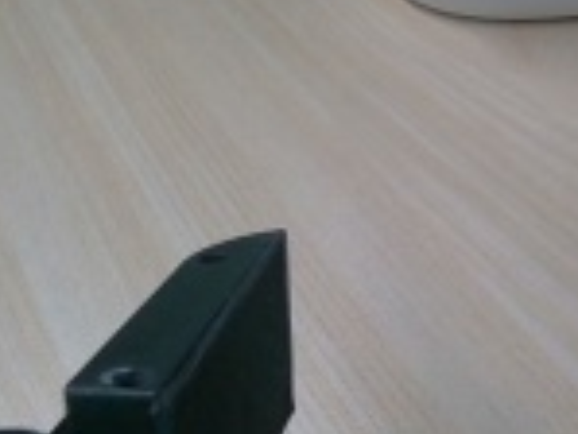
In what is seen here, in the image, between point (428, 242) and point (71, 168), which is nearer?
point (428, 242)

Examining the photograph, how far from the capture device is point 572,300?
0.161 metres

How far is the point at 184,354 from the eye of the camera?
0.246 ft

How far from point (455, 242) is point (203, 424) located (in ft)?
0.366

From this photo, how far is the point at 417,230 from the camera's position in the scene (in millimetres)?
184

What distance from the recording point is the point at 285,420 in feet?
0.329

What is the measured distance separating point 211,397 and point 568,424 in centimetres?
9.2

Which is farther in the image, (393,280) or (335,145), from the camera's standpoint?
(335,145)

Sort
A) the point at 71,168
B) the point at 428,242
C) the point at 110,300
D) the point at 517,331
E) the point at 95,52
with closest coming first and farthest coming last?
the point at 517,331 → the point at 428,242 → the point at 110,300 → the point at 71,168 → the point at 95,52

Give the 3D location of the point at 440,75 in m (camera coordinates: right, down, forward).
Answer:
(0.038, -0.036, 0.211)

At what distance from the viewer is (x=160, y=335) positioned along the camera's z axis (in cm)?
7.9

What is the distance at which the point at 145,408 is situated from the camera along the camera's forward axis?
7.0cm

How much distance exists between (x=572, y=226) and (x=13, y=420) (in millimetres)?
123

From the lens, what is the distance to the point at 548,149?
0.185 m

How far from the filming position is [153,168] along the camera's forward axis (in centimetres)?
22.2

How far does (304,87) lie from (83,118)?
6.2cm

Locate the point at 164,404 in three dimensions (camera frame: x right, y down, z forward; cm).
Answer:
(-0.9, 1.5, 7.0)

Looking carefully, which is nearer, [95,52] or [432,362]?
[432,362]

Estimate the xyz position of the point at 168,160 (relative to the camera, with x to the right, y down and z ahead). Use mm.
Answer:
(-29, -14, 223)

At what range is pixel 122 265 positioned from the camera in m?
0.206

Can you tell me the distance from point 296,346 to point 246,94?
8.0 cm

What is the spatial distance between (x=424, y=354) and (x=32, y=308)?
0.306ft

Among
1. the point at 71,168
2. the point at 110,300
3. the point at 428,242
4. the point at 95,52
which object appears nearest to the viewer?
the point at 428,242
